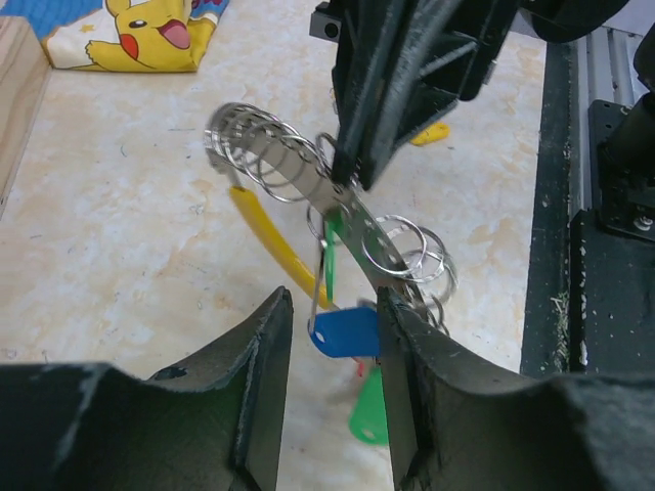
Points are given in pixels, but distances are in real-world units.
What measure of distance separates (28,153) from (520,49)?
1.868 ft

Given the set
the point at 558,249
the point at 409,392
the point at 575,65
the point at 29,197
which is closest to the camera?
the point at 409,392

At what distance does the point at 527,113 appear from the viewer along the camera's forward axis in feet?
1.44

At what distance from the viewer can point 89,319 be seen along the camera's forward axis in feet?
0.86

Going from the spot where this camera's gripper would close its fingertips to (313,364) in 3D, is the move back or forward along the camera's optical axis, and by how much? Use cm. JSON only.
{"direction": "forward", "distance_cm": 11.0}

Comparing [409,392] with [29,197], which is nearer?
[409,392]

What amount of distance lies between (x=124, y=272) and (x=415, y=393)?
266 mm

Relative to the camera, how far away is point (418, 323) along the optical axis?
0.11 metres

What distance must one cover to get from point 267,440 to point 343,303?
192 millimetres

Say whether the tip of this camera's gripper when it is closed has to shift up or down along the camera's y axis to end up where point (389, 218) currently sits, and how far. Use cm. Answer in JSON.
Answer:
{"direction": "up", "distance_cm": 4.2}

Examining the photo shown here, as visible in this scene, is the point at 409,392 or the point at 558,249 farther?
the point at 558,249

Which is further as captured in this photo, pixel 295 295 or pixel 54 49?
pixel 54 49

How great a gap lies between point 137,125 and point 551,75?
0.50m

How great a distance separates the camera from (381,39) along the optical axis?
10.9 centimetres

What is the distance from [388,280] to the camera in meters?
0.14

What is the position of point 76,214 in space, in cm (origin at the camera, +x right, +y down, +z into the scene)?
(-20.0, -2.5, 30.9)

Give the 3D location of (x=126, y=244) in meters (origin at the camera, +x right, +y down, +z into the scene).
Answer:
(-0.154, -0.001, 0.298)

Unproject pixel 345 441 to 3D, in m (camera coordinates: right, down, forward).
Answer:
(0.007, 0.115, 0.234)

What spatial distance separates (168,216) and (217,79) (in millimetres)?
190

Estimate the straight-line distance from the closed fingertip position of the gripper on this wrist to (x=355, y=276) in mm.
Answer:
151

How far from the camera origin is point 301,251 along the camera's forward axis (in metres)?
0.31

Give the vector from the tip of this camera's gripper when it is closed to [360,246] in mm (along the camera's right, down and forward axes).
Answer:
(9, -19, -13)

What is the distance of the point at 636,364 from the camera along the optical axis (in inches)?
10.81

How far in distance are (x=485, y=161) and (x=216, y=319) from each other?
28.8cm

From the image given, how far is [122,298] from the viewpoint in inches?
10.75

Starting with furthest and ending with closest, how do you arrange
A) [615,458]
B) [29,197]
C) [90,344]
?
[29,197] > [90,344] > [615,458]

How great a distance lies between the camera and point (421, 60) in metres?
0.11
